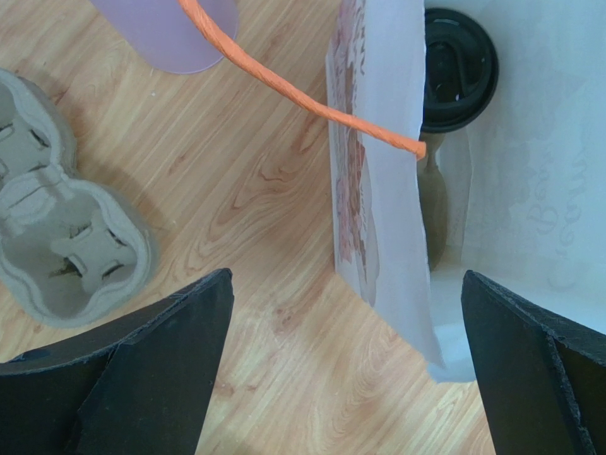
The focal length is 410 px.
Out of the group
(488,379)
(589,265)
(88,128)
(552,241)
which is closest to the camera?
(488,379)

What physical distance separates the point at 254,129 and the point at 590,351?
0.371m

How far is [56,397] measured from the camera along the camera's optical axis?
0.208 feet

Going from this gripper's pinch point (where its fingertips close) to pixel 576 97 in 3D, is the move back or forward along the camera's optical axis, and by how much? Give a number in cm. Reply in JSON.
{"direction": "forward", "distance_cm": 8.1}

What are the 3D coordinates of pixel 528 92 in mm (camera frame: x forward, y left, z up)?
(267, -156, 93)

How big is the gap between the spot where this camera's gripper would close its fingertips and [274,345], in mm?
275

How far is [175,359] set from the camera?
0.339 feet

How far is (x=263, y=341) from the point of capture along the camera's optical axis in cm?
40.3

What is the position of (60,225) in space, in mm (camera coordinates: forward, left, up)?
(366, 201, 1)

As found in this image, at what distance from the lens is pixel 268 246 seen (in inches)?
15.97

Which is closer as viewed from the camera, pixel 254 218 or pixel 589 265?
pixel 589 265

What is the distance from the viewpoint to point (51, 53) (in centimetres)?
41.0

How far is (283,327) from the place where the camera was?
1.324 ft

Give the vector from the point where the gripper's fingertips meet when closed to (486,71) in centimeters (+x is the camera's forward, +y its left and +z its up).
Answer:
(12.9, -11.4, 13.1)

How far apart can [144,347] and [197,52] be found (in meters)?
0.347

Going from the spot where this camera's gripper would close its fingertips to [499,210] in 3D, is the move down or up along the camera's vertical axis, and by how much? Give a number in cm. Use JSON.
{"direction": "up", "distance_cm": 3.3}

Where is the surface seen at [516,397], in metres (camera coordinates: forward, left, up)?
(0.094, -0.052, -0.042)

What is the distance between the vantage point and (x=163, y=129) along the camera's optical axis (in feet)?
1.340

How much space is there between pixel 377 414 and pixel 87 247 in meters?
0.314

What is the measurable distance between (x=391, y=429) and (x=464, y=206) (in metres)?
0.234

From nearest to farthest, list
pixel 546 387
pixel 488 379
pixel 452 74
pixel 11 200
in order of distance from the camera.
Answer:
pixel 546 387, pixel 488 379, pixel 452 74, pixel 11 200

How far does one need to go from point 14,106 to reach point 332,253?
0.302 metres

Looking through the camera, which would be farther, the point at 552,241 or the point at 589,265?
the point at 552,241

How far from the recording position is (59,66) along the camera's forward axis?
0.410 m

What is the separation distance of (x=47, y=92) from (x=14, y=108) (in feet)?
0.139

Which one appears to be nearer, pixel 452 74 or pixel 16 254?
pixel 452 74

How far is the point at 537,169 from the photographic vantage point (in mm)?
263
